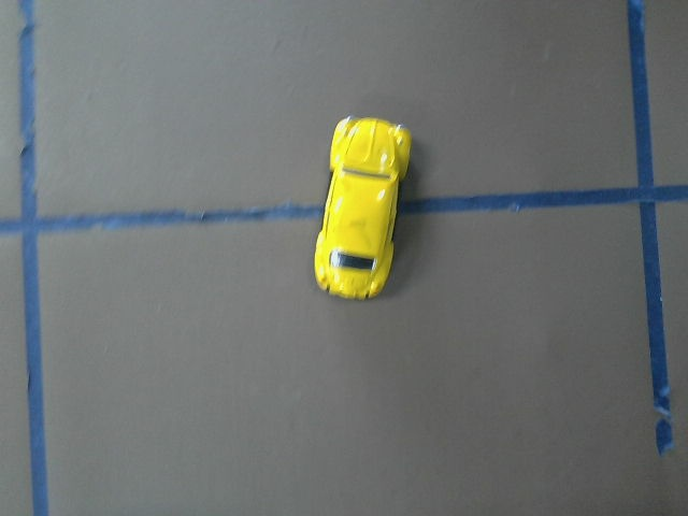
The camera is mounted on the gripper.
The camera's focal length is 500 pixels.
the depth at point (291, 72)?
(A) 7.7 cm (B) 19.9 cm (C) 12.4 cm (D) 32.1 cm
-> D
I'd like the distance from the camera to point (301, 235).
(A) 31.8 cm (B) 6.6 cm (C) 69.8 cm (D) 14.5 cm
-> A
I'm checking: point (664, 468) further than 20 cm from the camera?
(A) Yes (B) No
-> A
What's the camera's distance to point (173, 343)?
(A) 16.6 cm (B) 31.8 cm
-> B
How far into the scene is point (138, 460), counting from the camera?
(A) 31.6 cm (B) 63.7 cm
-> A
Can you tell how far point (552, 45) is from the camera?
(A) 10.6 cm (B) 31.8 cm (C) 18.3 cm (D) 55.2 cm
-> B
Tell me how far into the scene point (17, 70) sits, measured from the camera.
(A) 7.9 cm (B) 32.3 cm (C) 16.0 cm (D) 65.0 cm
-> B
